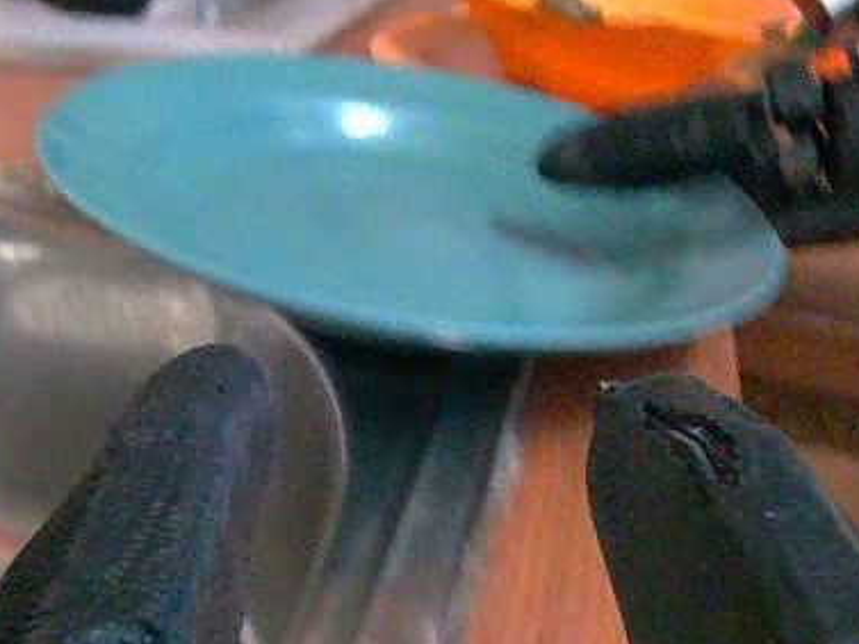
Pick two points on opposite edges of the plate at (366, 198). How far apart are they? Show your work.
True size ~ 21.2 cm
Edge pixels: (37, 146), (784, 264)
Apparent size = sqrt((784 - 37)**2 + (264 - 146)**2) = 756 px
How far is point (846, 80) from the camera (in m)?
0.27
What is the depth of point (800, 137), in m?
0.28
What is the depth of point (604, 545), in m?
0.10
